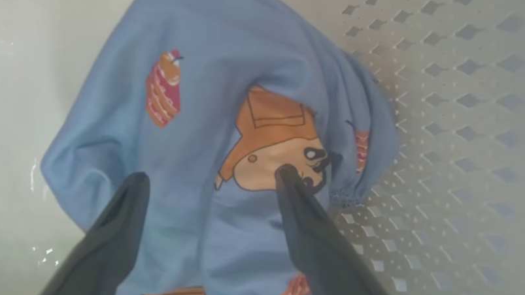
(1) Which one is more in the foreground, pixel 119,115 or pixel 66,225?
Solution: Pixel 119,115.
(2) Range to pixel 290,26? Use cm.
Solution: About 10.9 cm.
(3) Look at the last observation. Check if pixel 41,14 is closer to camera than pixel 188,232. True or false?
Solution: False.
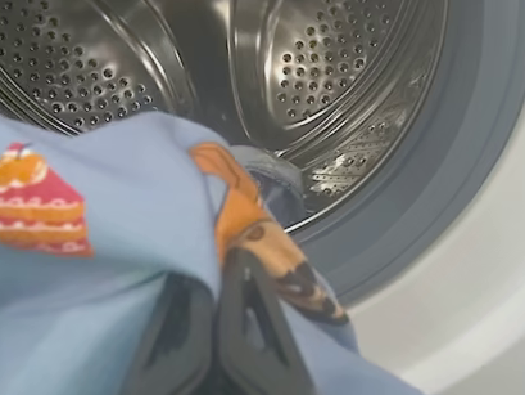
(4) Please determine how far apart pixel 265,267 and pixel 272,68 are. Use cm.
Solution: About 55.8 cm.
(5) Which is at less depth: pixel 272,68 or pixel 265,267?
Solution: Pixel 265,267.
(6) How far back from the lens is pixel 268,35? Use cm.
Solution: About 61.8 cm.
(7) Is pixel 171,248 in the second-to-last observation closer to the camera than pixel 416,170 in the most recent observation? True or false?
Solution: True.
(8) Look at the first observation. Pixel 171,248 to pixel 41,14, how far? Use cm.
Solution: About 14.7 cm.
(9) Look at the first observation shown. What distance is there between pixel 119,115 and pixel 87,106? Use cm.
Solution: About 1.0 cm.
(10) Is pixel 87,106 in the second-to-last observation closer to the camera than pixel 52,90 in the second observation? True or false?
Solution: True.
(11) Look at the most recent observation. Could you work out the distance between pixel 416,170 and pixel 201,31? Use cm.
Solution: About 33.2 cm.
